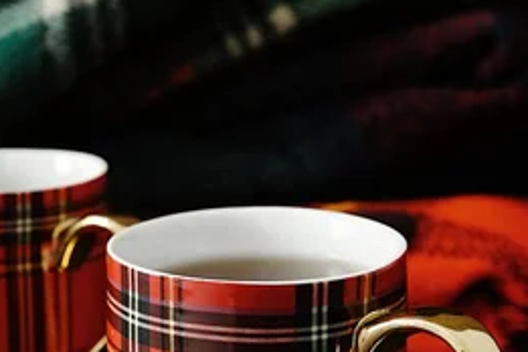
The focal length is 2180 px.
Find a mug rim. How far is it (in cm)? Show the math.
Location: (253, 211)
Edges: (108, 243), (405, 239)
Apparent size = √((405 − 108)² + (243 − 239)²) = 297 px
Actual size ≈ 8.5 cm
Depth = focal length × actual size ÷ apparent size = 2180 × 8.5 ÷ 297 = 62.4 cm
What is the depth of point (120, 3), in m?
0.823
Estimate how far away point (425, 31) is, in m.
0.843
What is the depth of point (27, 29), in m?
0.815
